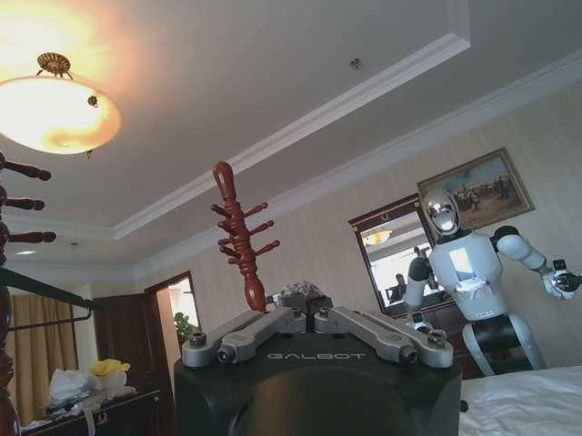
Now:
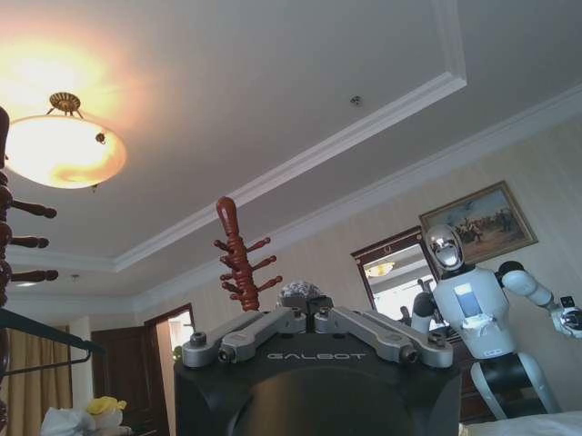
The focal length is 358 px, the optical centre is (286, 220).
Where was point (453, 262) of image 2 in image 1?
[449, 226]
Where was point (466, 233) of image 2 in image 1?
[463, 201]
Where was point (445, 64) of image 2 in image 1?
[448, 24]
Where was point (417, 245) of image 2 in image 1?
[415, 213]
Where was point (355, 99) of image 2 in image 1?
[354, 62]
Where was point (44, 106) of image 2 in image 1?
[32, 67]
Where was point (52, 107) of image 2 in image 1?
[40, 69]
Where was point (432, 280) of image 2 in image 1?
[428, 247]
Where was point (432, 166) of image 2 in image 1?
[432, 133]
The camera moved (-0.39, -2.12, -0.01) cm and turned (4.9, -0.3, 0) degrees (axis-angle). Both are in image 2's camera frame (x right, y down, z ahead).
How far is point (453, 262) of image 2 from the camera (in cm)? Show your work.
In image 1: (449, 226)
Lens distortion: small
With the camera's turn undone = (449, 226) rotated by (-4.9, 0.3, 0) degrees = (452, 257)
Shift in y = 257 - 262 = -5 px, too small to triangulate
Estimated depth: about 160.5 cm
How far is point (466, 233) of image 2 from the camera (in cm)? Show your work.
In image 1: (463, 201)
Lens distortion: small
With the camera's turn undone = (463, 201) rotated by (-4.9, 0.3, 0) degrees = (465, 232)
Shift in x = 465 - 466 = -1 px, too small to triangulate
Estimated depth: about 325.3 cm
